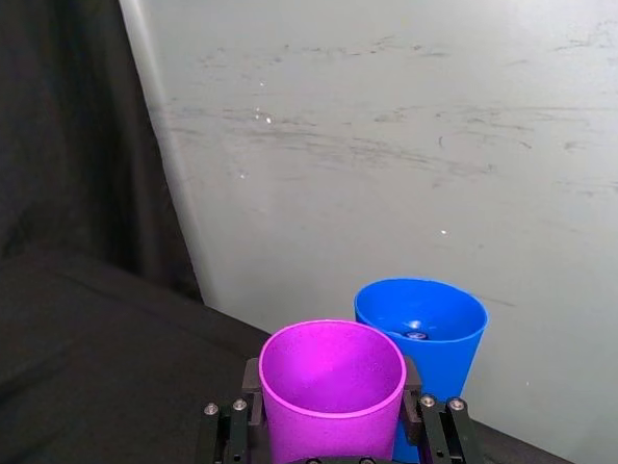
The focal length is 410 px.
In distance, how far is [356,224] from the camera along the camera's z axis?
0.681 meters

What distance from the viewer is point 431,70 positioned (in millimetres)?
517

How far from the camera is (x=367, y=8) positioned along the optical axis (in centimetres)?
53.5

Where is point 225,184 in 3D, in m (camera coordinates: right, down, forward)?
(-0.173, -0.098, 0.848)

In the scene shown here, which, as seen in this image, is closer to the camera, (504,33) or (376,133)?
(504,33)

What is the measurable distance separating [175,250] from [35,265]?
11.63 inches

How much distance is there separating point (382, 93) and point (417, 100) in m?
0.052

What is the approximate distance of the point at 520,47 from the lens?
452 millimetres

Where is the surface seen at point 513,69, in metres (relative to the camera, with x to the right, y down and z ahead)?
(0.229, -0.182, 0.463)

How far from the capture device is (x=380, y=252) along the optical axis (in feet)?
2.211

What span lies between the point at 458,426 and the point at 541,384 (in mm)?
564

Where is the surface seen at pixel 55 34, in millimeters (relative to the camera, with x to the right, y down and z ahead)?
(-420, -327, 669)

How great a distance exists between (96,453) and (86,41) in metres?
0.682

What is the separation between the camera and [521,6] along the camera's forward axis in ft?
1.437

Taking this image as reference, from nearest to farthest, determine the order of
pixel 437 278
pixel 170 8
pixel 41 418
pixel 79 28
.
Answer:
pixel 41 418, pixel 437 278, pixel 79 28, pixel 170 8

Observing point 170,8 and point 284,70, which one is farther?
point 170,8

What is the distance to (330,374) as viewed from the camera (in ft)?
0.555

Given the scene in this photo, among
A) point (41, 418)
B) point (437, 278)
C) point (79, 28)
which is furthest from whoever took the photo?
point (79, 28)

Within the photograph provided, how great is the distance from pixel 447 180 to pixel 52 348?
0.536 meters

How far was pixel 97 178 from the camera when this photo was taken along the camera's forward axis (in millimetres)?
780

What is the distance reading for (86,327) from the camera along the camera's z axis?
49.8cm

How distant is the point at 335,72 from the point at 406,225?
0.248 meters

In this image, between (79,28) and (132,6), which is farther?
(132,6)
